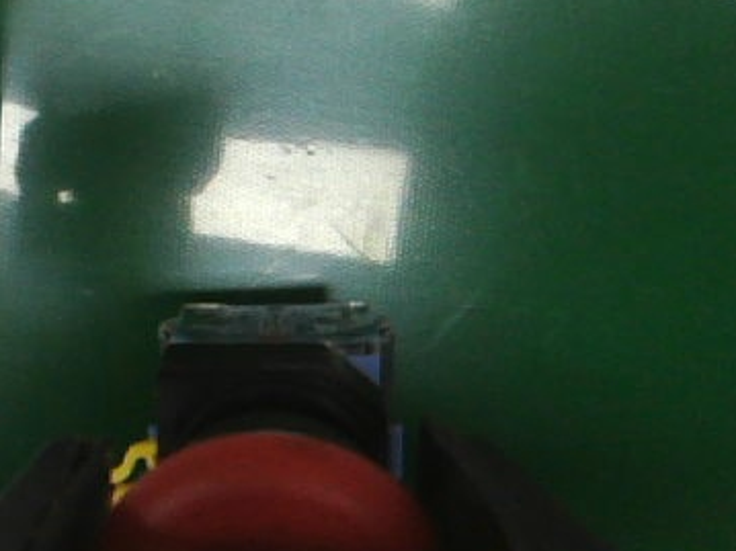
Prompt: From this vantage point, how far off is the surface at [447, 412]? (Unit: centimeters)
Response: 19.7cm

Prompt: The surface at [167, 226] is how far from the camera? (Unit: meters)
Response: 0.181m

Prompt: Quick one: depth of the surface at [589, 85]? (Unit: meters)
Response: 0.195m

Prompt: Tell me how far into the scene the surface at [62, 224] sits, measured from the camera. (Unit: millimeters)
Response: 176mm

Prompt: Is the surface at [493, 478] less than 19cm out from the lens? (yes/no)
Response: yes

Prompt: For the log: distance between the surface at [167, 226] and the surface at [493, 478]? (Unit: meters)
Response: 0.093m

